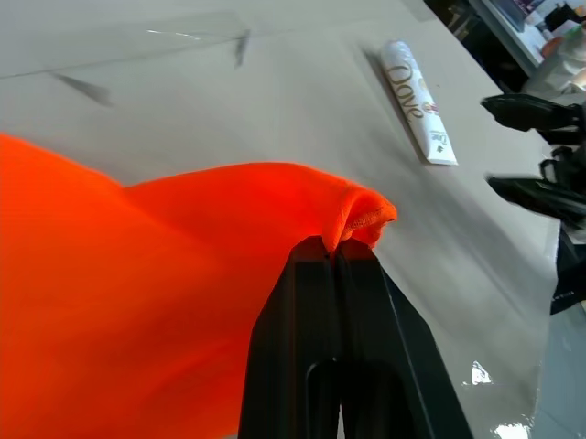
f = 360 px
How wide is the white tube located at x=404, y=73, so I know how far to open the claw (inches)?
around 1.4in
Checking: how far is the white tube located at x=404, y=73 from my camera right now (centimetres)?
around 38.4cm
